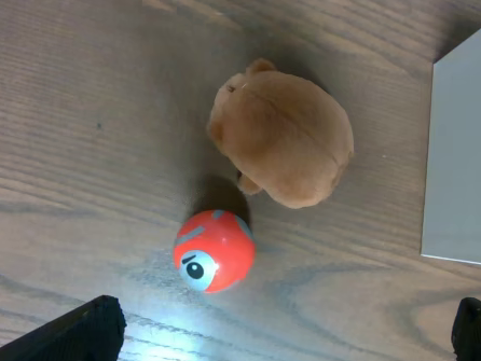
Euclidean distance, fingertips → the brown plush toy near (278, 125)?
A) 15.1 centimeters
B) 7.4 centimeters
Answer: A
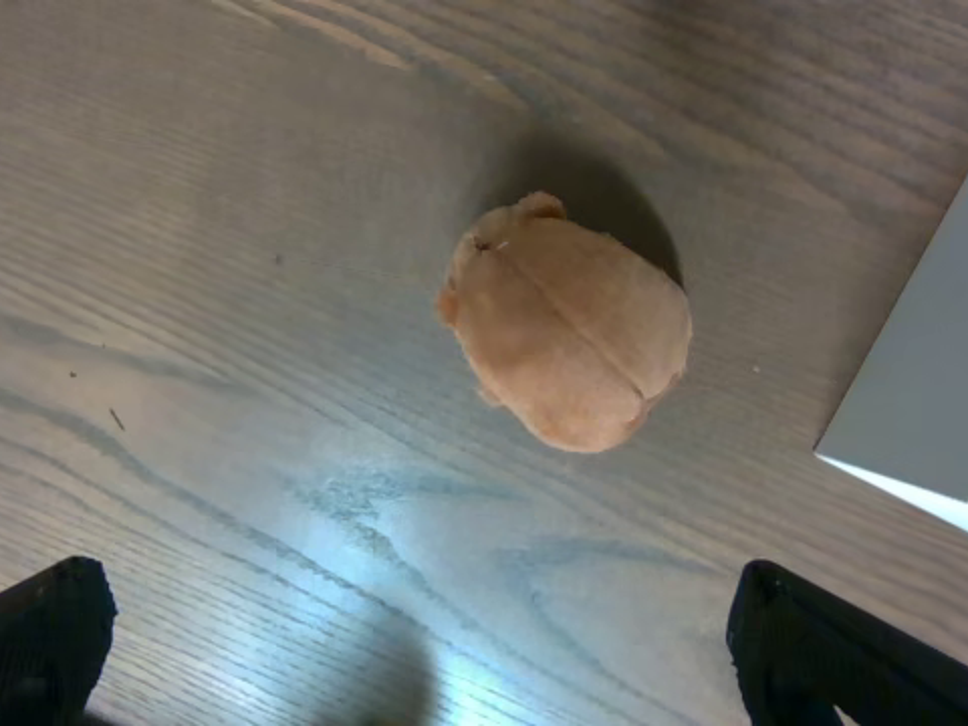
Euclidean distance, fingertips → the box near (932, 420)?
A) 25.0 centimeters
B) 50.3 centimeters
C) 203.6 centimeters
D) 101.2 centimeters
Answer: A
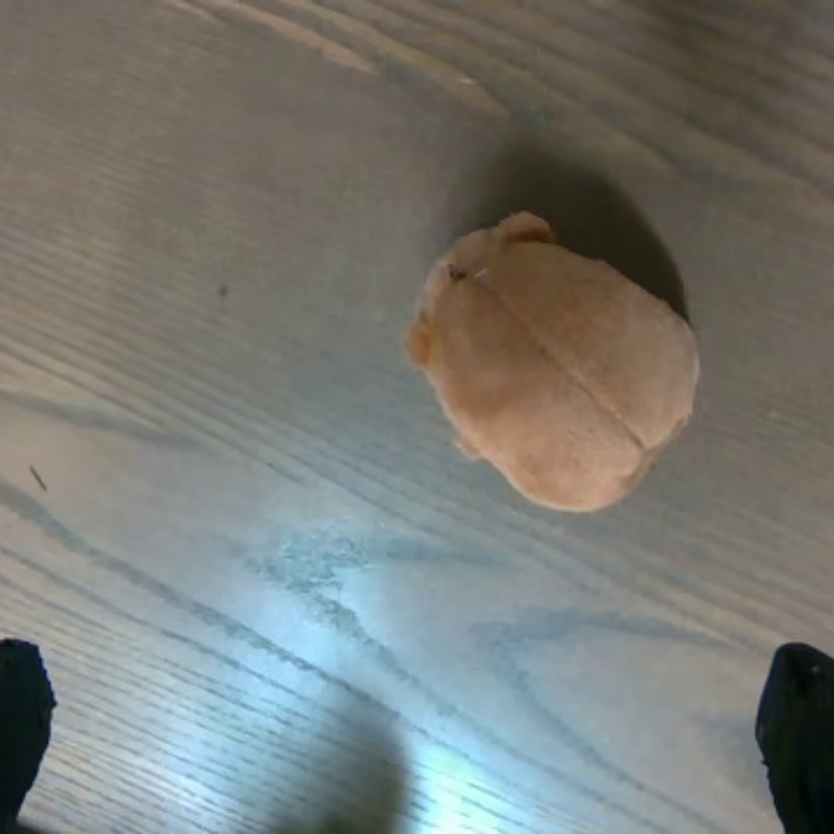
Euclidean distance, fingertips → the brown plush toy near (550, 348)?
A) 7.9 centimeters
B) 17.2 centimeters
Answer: B
